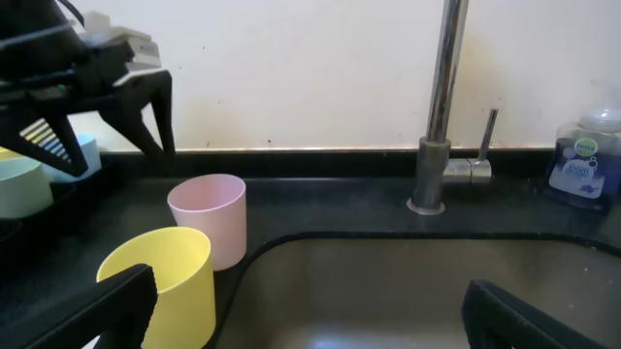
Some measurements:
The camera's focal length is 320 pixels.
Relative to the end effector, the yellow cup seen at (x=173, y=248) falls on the left.
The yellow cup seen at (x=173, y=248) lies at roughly 27 centimetres from the camera.
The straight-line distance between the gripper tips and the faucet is 35 centimetres.
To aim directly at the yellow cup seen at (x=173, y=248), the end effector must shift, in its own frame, down.
